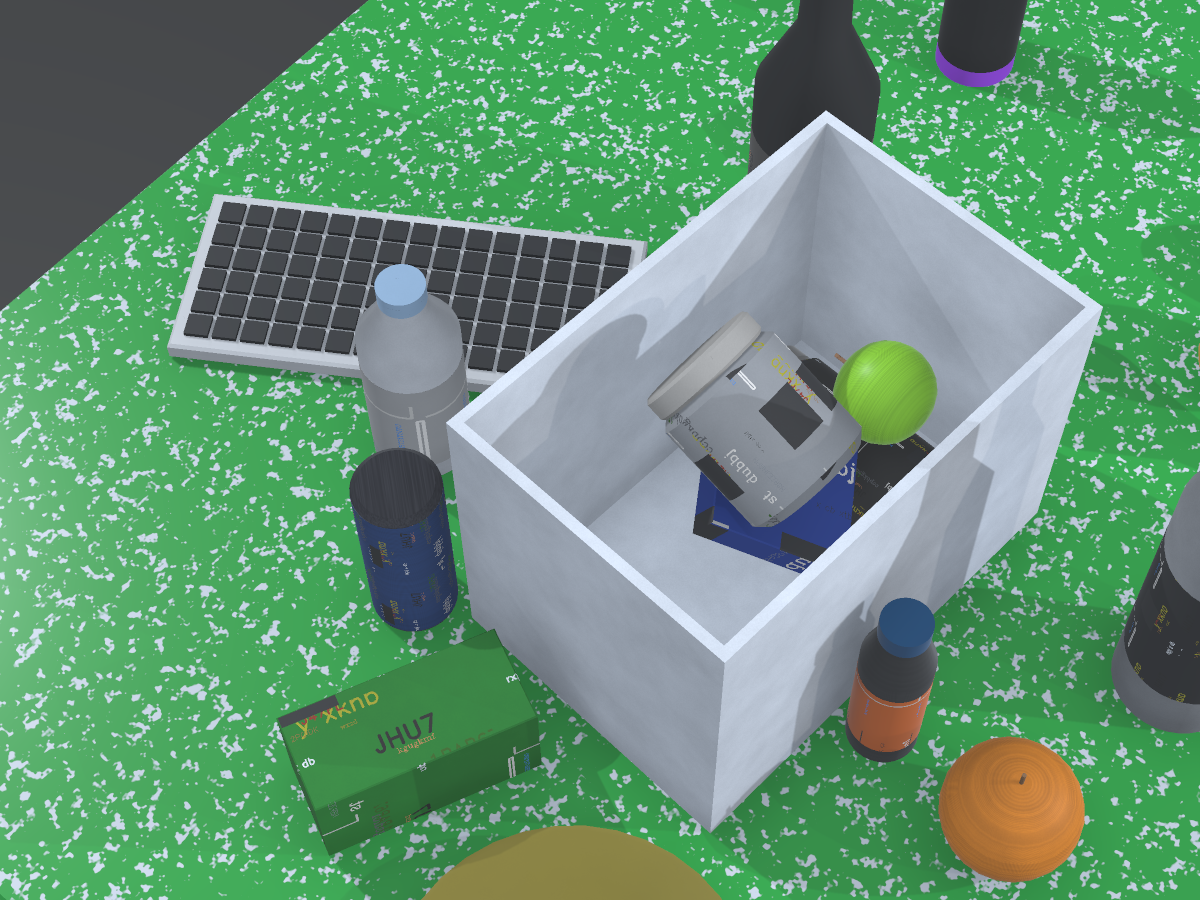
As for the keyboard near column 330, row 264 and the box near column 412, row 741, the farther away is the keyboard.
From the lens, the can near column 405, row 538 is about 3.9 feet away.
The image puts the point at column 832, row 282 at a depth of 4.4 feet.
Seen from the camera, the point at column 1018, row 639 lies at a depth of 4.2 feet.
